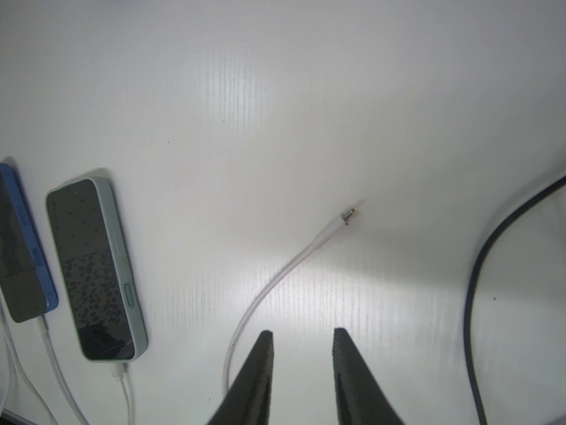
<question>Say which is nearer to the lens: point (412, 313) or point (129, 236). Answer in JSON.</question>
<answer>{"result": "point (412, 313)"}</answer>
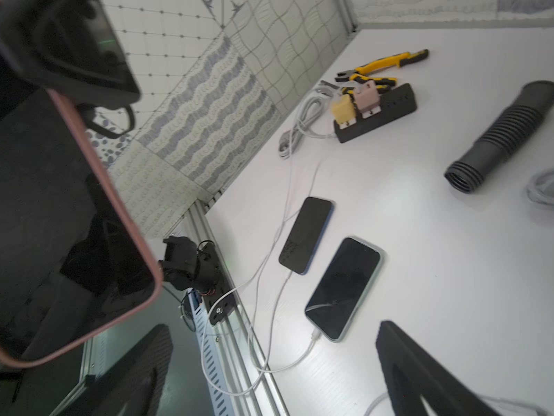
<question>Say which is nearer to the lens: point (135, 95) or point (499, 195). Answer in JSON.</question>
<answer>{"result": "point (135, 95)"}</answer>
